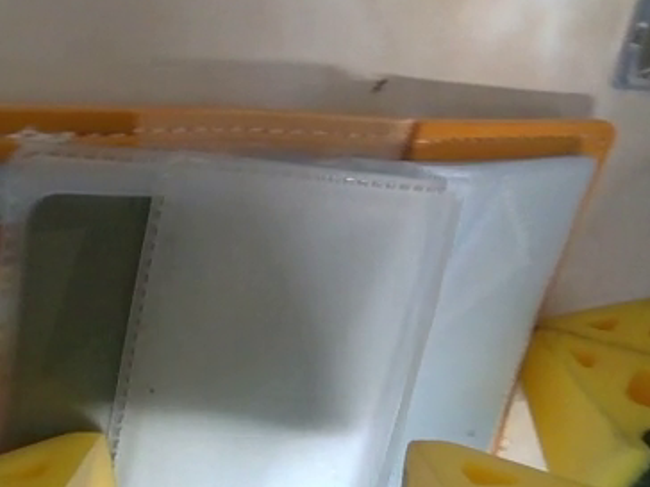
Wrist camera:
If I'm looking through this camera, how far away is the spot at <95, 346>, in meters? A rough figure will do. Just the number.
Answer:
0.09
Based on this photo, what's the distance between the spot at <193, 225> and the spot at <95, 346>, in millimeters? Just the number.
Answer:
19
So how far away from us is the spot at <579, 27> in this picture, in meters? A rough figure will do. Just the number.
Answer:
0.13
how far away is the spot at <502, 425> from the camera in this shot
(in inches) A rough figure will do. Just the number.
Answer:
7
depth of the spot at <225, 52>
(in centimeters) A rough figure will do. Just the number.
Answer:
9
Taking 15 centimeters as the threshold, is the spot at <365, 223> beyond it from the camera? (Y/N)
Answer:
N
